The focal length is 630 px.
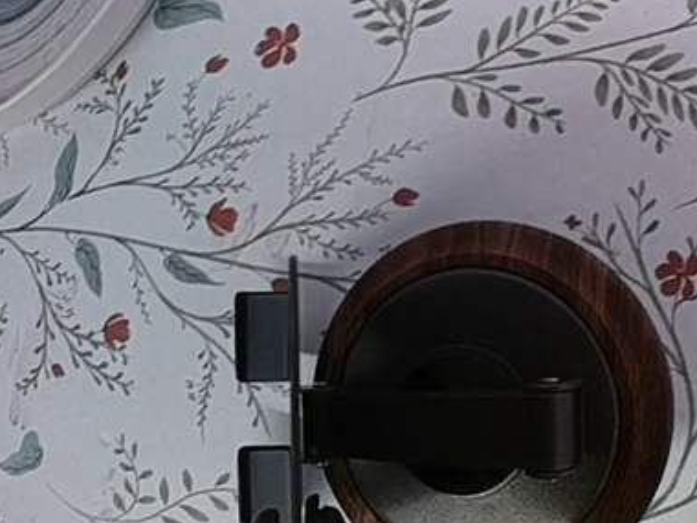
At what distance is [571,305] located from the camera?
129mm

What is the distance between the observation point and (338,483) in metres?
0.158

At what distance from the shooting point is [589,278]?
0.422 ft

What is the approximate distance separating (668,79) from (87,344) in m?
0.204

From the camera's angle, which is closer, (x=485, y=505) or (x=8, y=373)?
(x=485, y=505)

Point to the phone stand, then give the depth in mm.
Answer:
[490,410], 121 mm

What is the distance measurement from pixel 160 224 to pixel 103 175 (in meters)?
0.033

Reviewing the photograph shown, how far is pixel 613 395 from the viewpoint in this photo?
122 millimetres

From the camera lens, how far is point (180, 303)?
193 mm

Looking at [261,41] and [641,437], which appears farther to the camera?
[261,41]

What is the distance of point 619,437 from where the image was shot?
0.399 feet

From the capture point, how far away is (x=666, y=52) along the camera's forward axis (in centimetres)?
16.0

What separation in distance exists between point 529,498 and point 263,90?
14.5cm

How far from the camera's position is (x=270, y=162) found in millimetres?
192

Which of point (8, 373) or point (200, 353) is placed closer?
point (200, 353)

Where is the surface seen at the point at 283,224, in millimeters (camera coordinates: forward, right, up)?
(187, -20, 11)

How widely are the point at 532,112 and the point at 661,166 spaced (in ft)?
0.131

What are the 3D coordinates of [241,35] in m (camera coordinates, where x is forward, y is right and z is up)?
(0.203, -0.036, 0.077)
